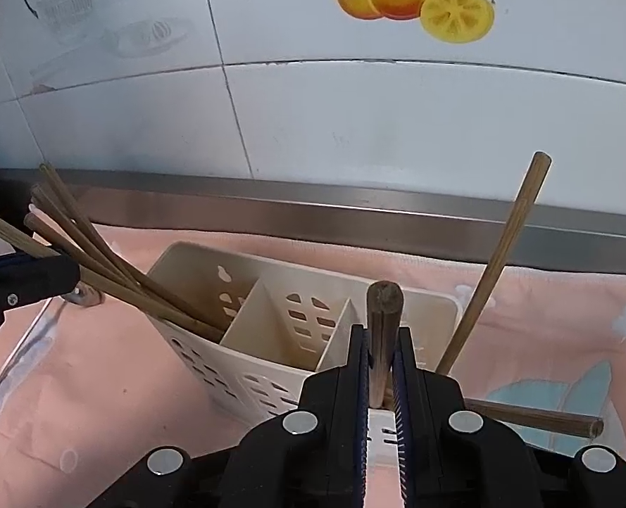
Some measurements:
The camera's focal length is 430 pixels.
Query: How much distance separates the camera from the spot at (316, 1)? I need it in inches. Return JSON.
Result: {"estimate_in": 9.8}
Query: Could you tell me how far apart the spot at (326, 238) and the spot at (612, 346) really are? I need it in inches. Return JSON.
Result: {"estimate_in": 10.8}
Query: Please report the distance between the lens and the spot at (138, 348). I need it in inches. Return JSON.
Result: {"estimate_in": 16.2}
